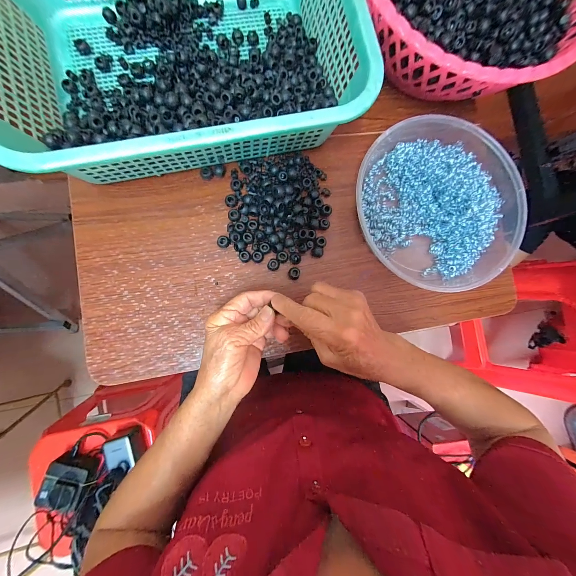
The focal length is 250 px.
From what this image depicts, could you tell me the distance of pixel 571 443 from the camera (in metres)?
1.051

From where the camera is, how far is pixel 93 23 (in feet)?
1.079

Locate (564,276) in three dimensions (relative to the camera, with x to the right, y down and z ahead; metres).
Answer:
(0.690, -0.027, 0.623)

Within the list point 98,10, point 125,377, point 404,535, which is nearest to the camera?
point 404,535

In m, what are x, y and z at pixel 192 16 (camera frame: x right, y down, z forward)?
(-0.130, -0.372, 0.341)

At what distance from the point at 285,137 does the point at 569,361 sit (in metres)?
1.417

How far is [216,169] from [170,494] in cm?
37.0

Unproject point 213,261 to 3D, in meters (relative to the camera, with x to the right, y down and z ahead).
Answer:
(-0.098, -0.035, 0.328)

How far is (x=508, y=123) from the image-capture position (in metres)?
0.460

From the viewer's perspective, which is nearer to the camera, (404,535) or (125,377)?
(404,535)

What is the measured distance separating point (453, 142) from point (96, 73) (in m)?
0.490

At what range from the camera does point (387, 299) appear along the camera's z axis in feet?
1.132

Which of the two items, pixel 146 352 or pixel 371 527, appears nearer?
pixel 371 527

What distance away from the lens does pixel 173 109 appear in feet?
0.913

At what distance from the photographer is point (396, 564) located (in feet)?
0.520

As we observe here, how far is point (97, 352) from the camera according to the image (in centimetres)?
30.0

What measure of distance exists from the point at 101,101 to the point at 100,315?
268mm

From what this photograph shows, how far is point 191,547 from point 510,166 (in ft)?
1.744

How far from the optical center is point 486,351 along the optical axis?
788 mm

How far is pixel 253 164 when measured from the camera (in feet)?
1.089

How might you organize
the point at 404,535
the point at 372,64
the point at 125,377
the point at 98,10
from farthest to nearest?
1. the point at 98,10
2. the point at 125,377
3. the point at 372,64
4. the point at 404,535

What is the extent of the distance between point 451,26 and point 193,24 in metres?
0.331

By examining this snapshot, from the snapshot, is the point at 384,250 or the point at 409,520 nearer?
the point at 409,520
